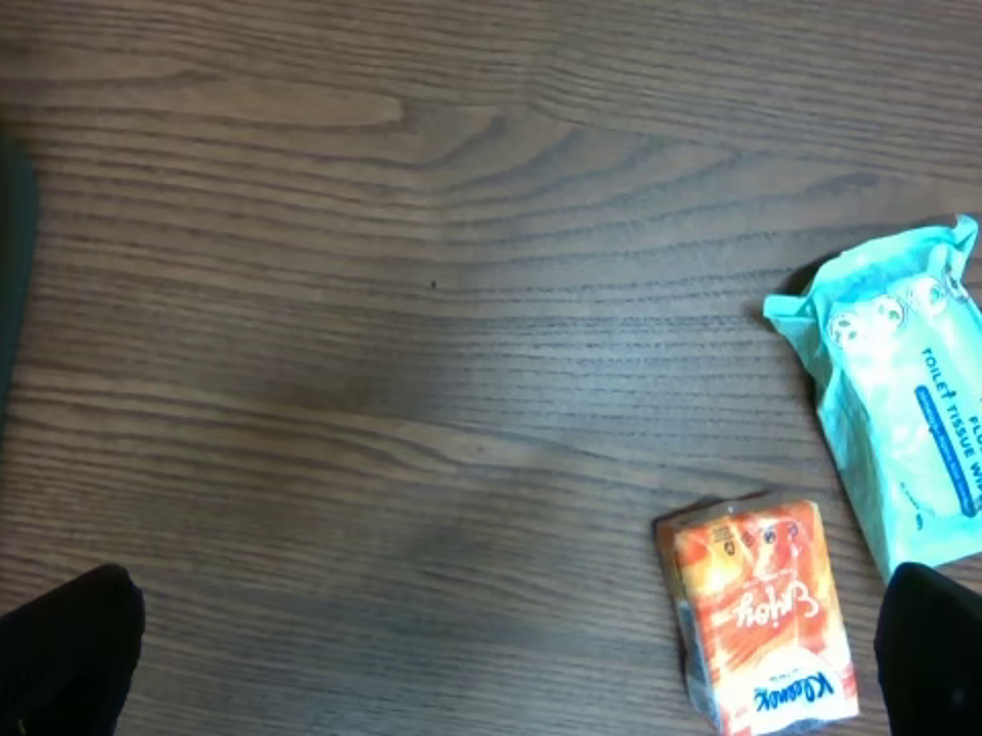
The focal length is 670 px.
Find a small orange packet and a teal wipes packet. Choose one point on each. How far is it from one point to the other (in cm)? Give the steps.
Small orange packet: at (743, 548), depth ≈ 22.9 cm
Teal wipes packet: at (956, 471), depth ≈ 22.7 cm
Difference in the image plane ≈ 7.8 cm
Depth difference = 22.9 − 22.7 = 0.2 cm
Distance = √(difference in the image plane² + depth difference²) = √(7.8² + 0.2²) = 7.8 cm
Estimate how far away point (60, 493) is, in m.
0.251
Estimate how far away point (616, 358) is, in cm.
25.5
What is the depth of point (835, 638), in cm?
22.6
